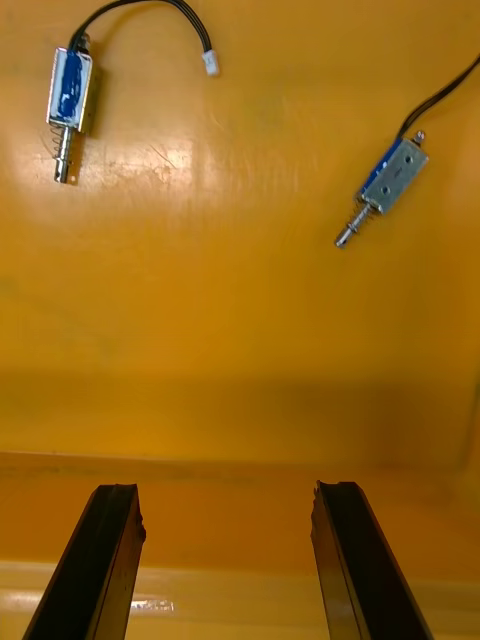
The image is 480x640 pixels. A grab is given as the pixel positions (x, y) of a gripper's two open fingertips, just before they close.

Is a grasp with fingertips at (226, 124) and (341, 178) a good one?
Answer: No

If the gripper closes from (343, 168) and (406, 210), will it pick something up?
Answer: Yes

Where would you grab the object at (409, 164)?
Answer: [[338, 168], [401, 219]]

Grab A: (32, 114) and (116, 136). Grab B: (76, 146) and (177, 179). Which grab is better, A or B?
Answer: A

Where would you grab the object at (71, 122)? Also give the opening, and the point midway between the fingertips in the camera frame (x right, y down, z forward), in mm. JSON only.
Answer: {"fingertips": [[34, 93], [118, 116]], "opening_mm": 38, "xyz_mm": [-68, -92, 174]}

